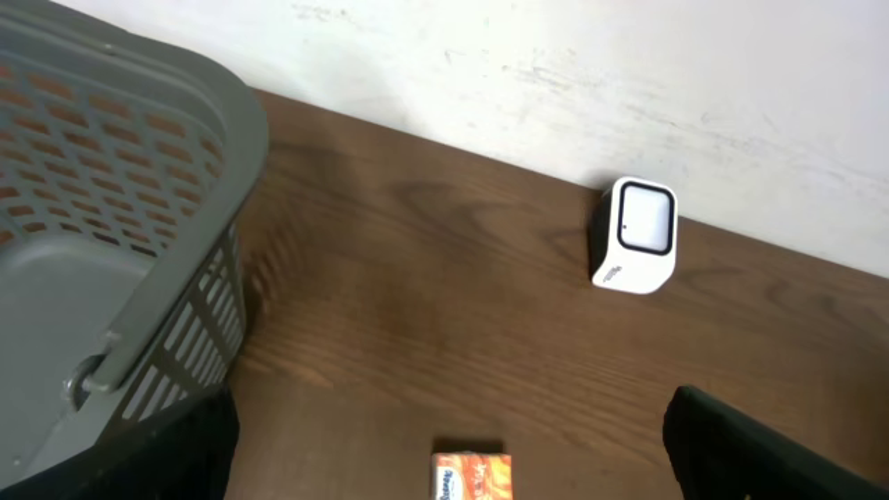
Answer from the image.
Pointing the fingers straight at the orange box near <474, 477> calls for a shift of 0.9 inches to the right and 11.3 inches down.
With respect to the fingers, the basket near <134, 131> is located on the left.
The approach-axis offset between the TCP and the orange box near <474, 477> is 7.9 inches.
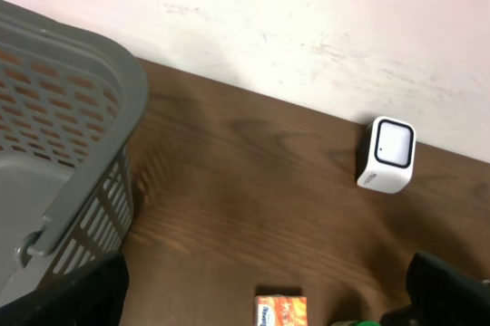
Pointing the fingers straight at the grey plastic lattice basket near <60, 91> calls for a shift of 8.7 inches to the left and 0.2 inches up.
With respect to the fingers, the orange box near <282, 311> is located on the right.
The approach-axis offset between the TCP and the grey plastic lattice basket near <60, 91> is 9.7 inches.
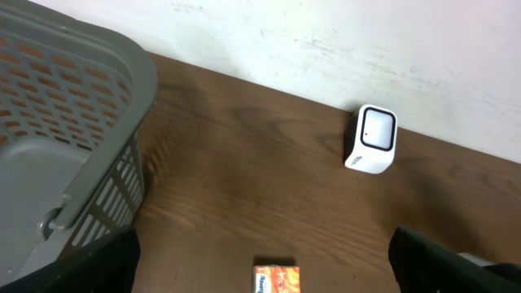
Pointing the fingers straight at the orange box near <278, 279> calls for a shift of 0.9 inches to the right and 11.3 inches down.
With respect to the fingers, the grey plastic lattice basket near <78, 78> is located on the left.
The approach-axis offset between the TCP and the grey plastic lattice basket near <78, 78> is 9.0 inches.
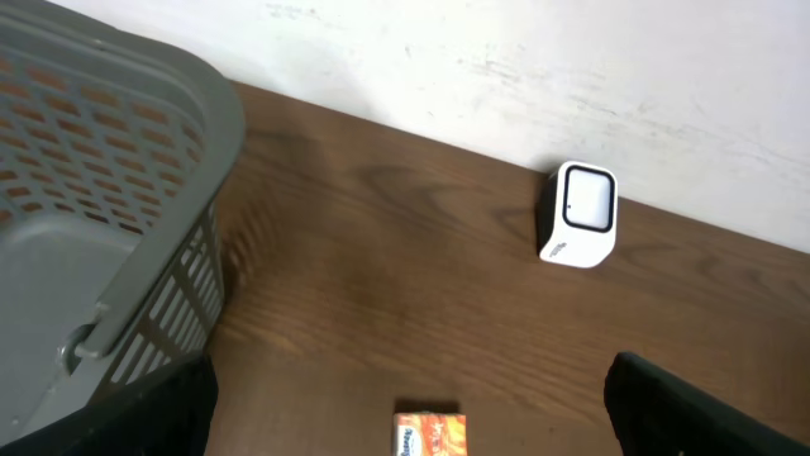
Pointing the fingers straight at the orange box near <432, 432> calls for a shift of 1.0 inches to the right and 11.3 inches down.
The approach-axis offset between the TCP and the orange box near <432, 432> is 8.1 inches.
